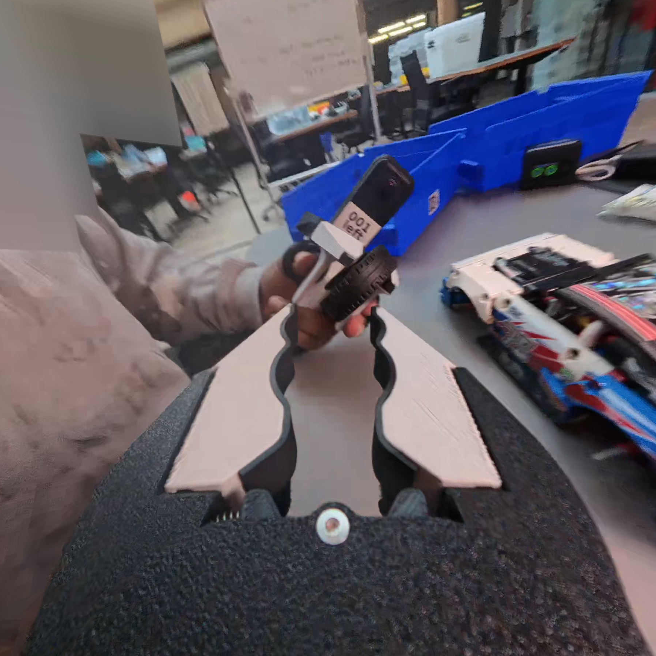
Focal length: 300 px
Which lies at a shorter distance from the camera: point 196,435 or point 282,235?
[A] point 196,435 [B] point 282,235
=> [A] point 196,435
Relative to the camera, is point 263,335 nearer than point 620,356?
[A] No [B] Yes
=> [B] Yes
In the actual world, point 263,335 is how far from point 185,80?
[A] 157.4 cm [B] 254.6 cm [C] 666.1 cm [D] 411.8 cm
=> [B] 254.6 cm
